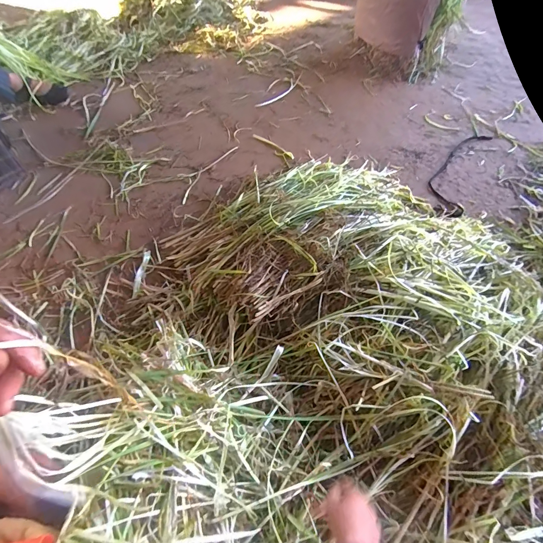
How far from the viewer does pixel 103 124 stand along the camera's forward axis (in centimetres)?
121.6

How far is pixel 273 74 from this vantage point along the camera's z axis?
1.54 meters

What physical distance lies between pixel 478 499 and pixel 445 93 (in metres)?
1.60

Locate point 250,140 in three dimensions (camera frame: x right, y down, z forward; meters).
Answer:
(-0.077, -0.491, 1.202)

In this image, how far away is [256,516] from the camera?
517mm

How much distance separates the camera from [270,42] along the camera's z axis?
1737 mm

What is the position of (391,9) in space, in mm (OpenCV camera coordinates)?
(542, -1182, 1446)

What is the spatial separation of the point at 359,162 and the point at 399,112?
44.0cm

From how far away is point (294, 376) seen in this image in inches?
26.39

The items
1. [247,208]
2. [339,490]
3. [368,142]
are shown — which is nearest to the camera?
[339,490]

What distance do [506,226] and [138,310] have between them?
108.8 cm

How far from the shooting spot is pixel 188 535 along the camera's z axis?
46.4 cm

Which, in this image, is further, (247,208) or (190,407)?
(247,208)

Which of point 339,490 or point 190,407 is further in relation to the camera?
point 190,407

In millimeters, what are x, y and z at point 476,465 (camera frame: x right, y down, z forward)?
(356, 338, 557)

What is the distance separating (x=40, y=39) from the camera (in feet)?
4.54

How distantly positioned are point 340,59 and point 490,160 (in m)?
0.96

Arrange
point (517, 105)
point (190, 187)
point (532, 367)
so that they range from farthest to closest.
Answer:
1. point (517, 105)
2. point (190, 187)
3. point (532, 367)

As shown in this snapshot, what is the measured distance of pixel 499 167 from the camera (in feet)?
3.83

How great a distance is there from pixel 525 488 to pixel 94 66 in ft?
6.72

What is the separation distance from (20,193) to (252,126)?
825 mm

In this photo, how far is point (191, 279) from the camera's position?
2.690 ft

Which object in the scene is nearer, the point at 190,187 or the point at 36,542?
the point at 36,542
